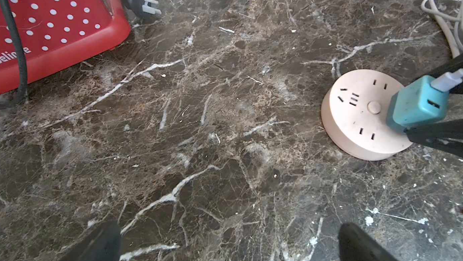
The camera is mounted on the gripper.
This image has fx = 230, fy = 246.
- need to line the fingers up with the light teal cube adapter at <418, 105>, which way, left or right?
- Right
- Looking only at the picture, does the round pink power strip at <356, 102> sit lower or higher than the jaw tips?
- Higher
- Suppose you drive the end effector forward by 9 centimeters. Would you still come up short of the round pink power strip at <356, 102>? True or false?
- True
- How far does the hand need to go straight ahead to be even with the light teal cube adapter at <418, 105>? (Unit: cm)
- 12.2 centimeters
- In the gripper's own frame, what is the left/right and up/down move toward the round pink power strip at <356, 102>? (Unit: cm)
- Right: 15.0 centimeters, then down: 2.7 centimeters
